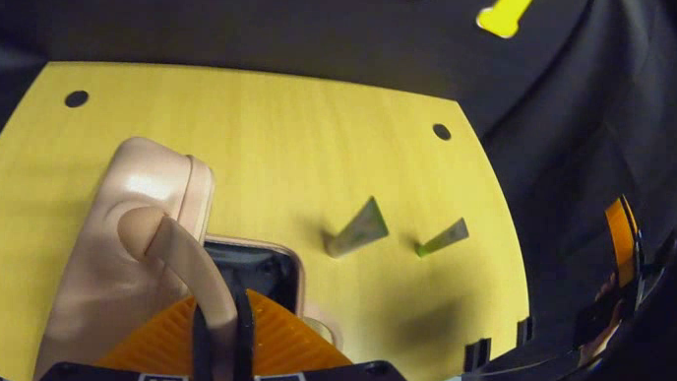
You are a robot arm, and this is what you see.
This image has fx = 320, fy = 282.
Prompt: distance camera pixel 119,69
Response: 512 millimeters

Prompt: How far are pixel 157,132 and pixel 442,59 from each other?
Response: 647 millimeters

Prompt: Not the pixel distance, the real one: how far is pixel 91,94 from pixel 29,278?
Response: 438 millimeters

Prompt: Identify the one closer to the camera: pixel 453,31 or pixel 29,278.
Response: pixel 29,278

